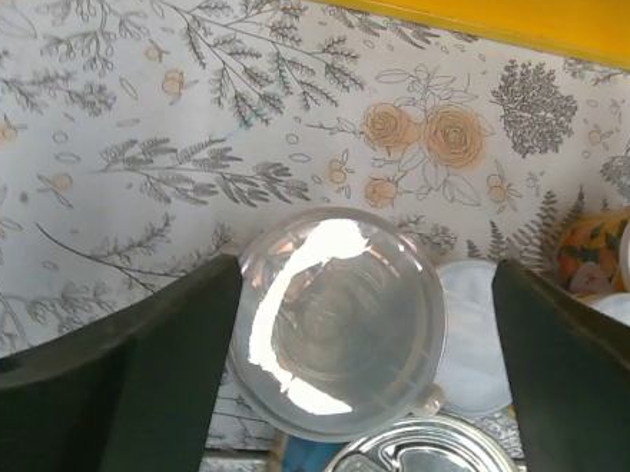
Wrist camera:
After a left-right mirror of this image, would the part of the floral table cover seen at <128, 109> sit in the left or right half?

Right

Does dragging the floral table cover seen at <128, 109> leftward take it away from the middle of the image?

Yes

